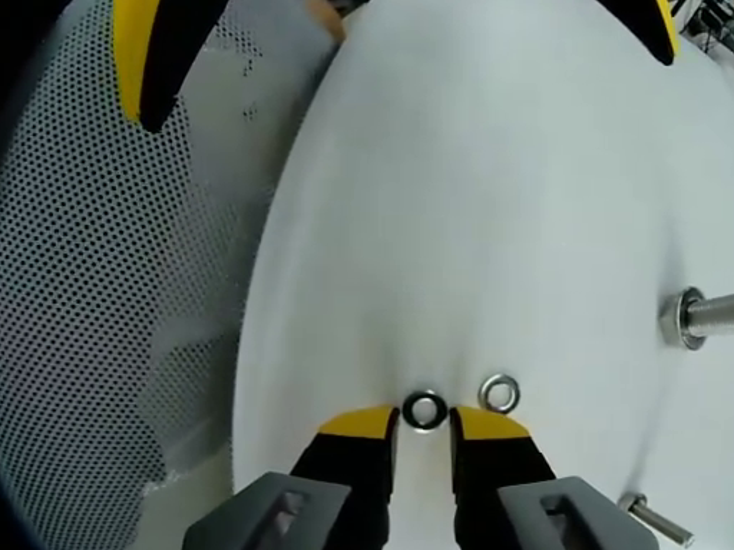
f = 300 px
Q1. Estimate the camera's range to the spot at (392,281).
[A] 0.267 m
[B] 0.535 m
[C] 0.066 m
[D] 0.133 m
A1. D

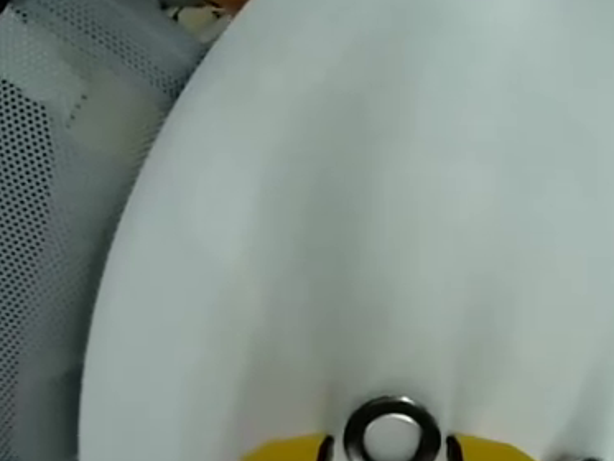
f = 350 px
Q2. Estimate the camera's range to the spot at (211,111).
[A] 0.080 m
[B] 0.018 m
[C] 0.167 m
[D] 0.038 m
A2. C

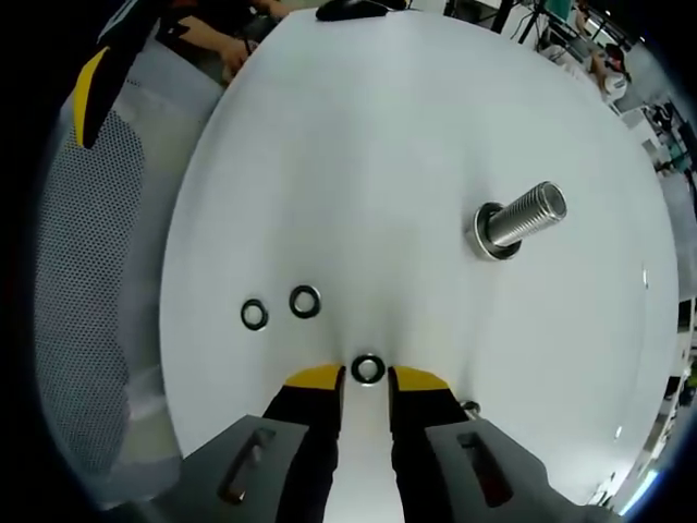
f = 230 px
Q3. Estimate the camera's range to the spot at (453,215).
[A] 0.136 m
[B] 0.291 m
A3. A

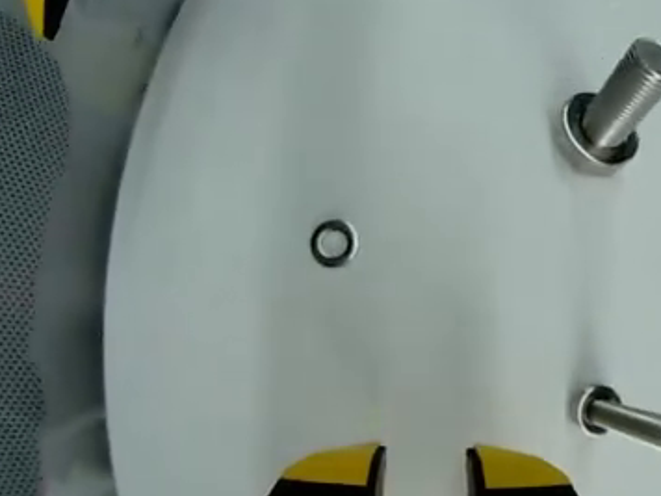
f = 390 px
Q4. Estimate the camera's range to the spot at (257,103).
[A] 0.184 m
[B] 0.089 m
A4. A

